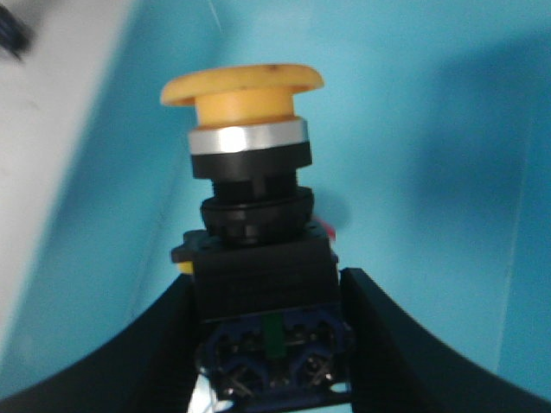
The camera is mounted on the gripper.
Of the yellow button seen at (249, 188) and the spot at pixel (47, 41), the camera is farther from the spot at pixel (47, 41).
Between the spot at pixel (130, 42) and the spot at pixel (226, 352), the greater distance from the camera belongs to the spot at pixel (130, 42).
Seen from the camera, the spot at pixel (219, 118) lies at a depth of 97 millimeters.
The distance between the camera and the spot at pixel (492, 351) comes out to 264 millimeters.
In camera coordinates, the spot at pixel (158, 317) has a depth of 86 millimeters.
